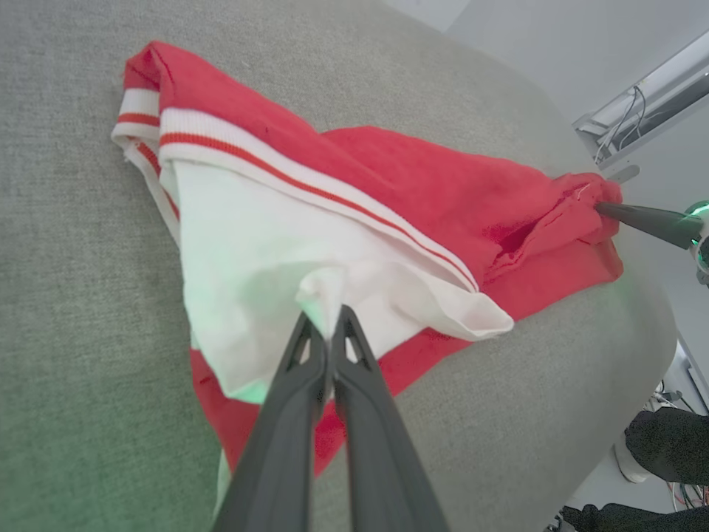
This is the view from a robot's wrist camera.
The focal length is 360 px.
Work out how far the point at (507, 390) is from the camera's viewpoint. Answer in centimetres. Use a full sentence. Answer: Relative to the camera, the point at (507, 390) sits at a depth of 24.1 cm.
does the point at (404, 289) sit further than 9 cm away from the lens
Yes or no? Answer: yes
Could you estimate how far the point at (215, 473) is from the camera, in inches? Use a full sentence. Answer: The distance between the lens and the point at (215, 473) is 5.3 in.
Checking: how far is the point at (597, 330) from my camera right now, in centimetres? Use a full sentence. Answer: The point at (597, 330) lies at roughly 33.2 cm from the camera.
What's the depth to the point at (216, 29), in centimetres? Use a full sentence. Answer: The point at (216, 29) sits 23.5 cm from the camera.
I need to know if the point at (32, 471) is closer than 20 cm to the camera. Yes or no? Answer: yes
